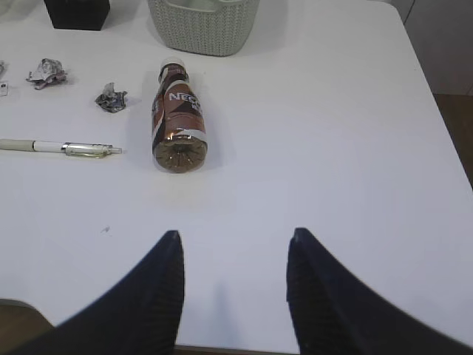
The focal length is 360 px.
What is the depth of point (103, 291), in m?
0.323
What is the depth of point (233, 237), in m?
0.361
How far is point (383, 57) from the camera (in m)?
0.565
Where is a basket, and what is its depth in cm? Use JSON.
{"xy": [211, 27], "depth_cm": 49.3}
